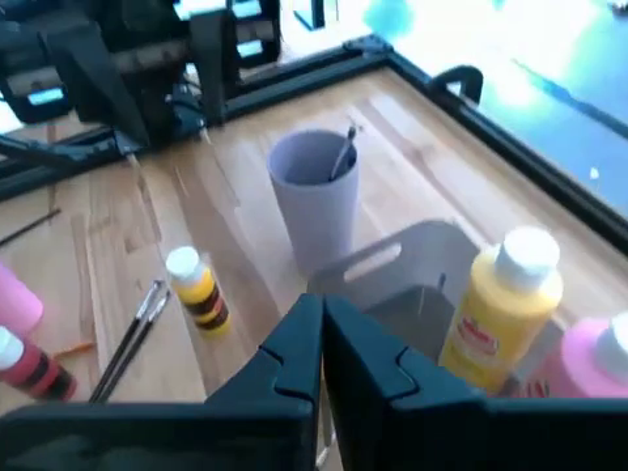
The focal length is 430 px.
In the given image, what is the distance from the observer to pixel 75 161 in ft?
1.79

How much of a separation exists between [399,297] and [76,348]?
1.024ft

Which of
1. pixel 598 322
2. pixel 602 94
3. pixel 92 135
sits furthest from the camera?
pixel 602 94

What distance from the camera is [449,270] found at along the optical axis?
0.38 metres

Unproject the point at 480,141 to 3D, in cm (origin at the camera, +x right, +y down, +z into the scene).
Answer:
(20.6, -11.6, 54.0)

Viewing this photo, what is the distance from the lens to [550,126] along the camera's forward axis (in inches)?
73.70

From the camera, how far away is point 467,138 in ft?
1.79

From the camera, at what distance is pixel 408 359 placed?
70mm

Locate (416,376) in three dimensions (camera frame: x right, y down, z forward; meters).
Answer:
(0.015, 0.021, 0.064)

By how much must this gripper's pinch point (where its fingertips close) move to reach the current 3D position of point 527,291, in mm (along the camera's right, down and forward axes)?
(111, 11, 124)

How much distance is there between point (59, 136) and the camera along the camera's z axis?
61.7 cm

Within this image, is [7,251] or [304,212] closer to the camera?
[304,212]

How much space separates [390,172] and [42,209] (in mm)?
443

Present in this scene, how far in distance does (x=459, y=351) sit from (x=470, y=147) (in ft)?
1.05

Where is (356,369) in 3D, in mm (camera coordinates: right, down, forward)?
(7, 22, 71)

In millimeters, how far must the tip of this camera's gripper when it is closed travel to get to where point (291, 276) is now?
322

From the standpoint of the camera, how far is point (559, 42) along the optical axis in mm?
2293

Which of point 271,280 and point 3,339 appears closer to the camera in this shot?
point 3,339

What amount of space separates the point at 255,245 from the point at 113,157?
10.50 inches

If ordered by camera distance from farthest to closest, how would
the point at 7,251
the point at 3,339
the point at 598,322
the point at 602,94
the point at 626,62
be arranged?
the point at 626,62, the point at 602,94, the point at 7,251, the point at 3,339, the point at 598,322

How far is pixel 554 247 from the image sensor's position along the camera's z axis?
8.93 inches

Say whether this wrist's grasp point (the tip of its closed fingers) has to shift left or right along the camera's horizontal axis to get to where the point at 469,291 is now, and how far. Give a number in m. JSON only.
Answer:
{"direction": "right", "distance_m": 0.088}

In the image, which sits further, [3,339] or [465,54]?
[465,54]

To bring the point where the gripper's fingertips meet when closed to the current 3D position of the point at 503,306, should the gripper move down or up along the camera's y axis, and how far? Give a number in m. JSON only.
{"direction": "down", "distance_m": 0.021}

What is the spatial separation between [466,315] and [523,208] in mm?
249

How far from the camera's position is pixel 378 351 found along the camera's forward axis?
0.07 metres

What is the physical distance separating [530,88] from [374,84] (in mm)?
1761
